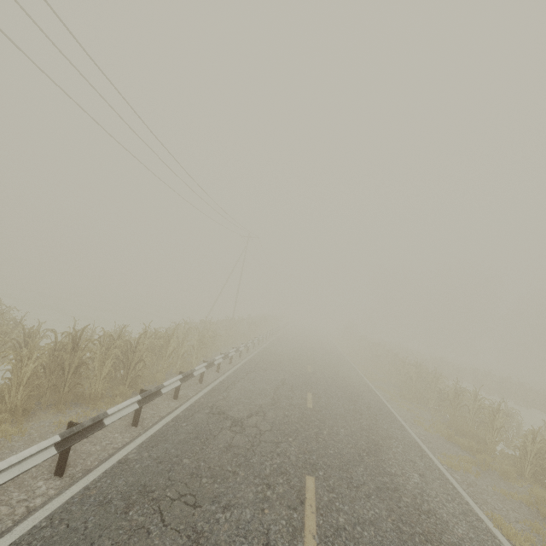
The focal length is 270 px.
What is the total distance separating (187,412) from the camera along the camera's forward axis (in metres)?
7.52

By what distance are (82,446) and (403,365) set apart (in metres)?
17.1

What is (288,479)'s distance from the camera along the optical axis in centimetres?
533

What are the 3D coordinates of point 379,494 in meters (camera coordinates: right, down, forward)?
(2.12, 4.43, 5.46)

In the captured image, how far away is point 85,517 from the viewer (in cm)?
373

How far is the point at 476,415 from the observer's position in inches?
450

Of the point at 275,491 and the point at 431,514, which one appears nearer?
the point at 275,491

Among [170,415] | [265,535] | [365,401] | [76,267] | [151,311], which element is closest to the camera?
[265,535]

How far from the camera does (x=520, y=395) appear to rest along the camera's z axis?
21.0 metres

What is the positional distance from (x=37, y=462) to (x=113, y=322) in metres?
22.6

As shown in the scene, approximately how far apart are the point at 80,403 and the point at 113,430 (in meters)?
1.67

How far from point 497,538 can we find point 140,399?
7484 mm

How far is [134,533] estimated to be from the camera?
360 cm

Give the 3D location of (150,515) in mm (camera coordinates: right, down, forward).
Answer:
(-1759, 3487, 3922)

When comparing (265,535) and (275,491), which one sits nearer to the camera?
(265,535)

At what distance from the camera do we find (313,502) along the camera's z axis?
4816 mm

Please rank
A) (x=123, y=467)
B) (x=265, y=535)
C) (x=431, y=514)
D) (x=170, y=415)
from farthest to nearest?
(x=170, y=415), (x=431, y=514), (x=123, y=467), (x=265, y=535)

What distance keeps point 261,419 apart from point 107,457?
3.93 meters

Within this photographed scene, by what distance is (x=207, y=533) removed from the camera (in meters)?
3.78

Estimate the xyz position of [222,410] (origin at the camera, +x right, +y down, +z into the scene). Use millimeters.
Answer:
(-1483, 4026, 7977)

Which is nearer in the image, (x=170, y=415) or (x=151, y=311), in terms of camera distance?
(x=170, y=415)
